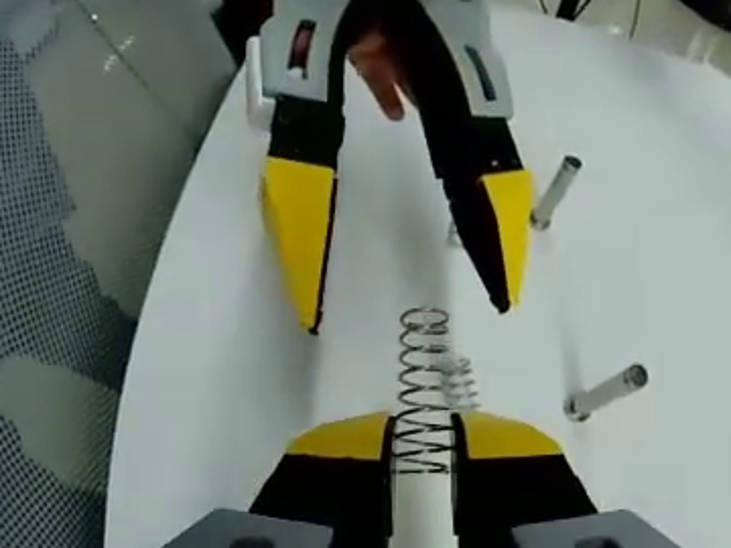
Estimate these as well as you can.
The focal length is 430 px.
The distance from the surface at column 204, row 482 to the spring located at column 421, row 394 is 11 cm.
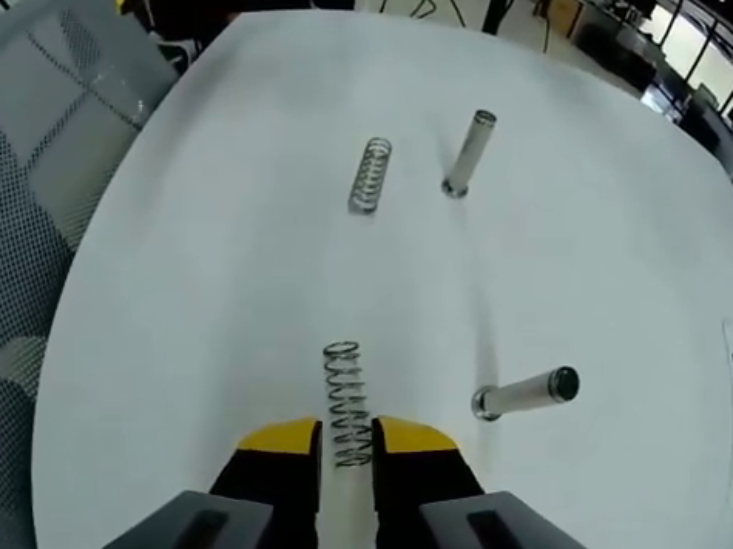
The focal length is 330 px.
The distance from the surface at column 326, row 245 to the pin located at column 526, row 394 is 11 cm.
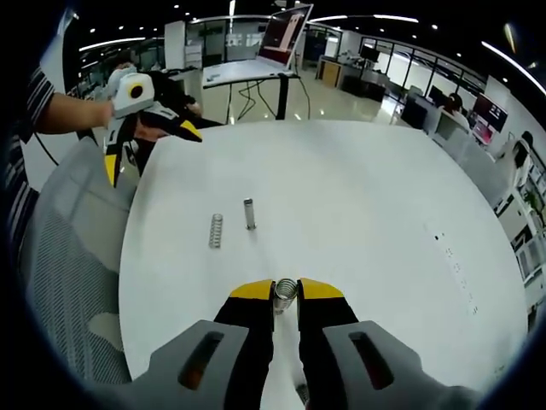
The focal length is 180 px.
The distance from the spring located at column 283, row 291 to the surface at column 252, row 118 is 232 cm.
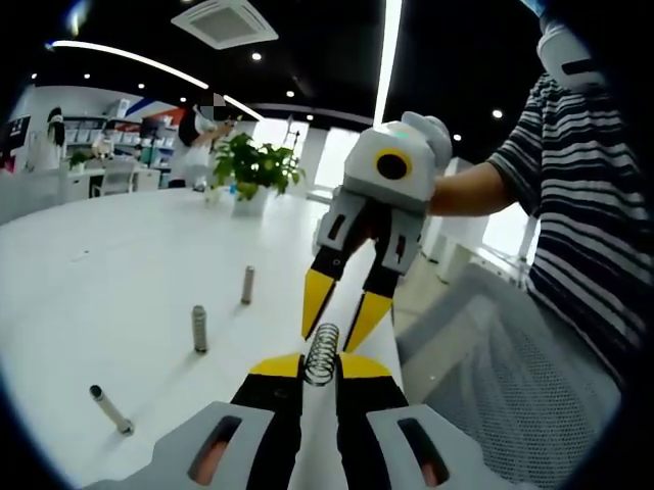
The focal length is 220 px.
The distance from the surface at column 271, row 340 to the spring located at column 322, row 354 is 15 cm.
